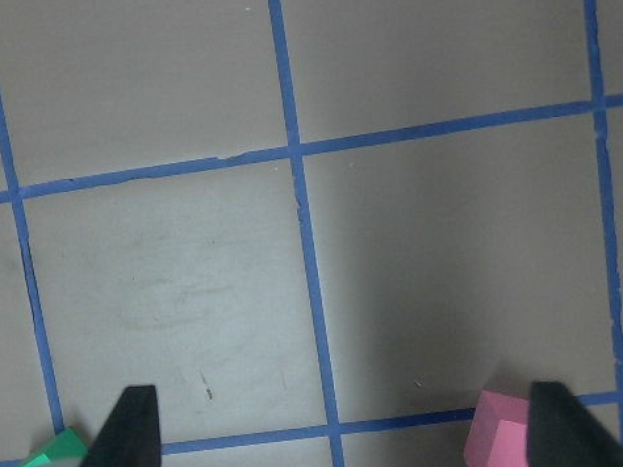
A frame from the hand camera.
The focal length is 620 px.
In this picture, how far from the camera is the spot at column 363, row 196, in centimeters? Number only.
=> 49.9
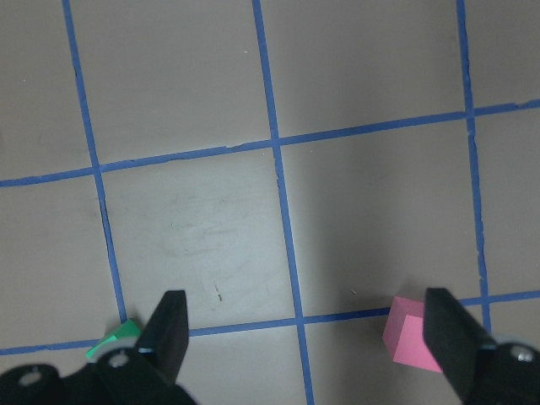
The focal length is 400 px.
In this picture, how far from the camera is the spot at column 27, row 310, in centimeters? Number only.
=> 54.5
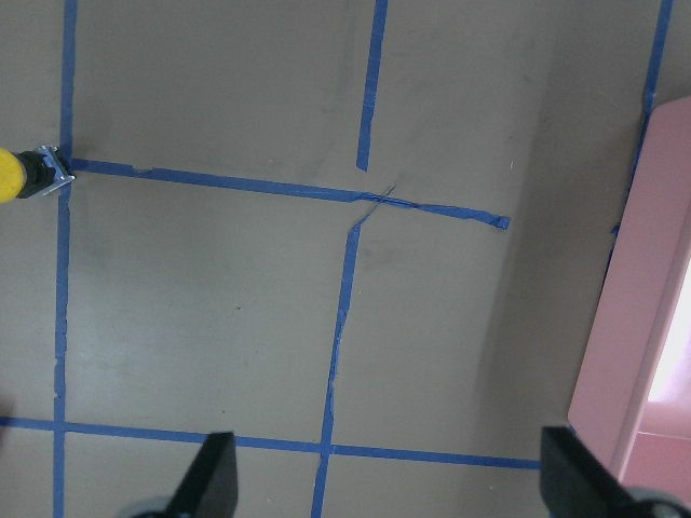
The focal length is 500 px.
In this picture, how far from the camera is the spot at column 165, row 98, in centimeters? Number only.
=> 40.4
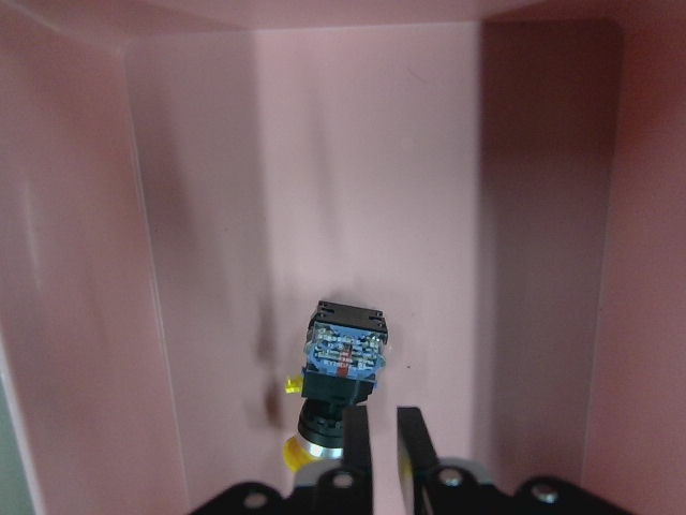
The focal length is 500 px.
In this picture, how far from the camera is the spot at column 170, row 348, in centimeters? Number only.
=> 24.6
